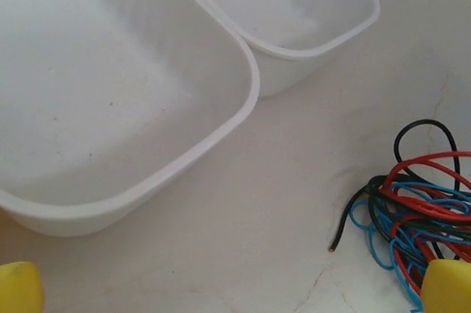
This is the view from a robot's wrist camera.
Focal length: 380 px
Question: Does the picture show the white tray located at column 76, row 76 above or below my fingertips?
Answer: Above

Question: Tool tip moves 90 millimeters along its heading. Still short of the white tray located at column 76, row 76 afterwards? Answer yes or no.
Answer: Yes

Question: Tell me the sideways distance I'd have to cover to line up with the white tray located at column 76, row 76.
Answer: 103 millimeters to the left

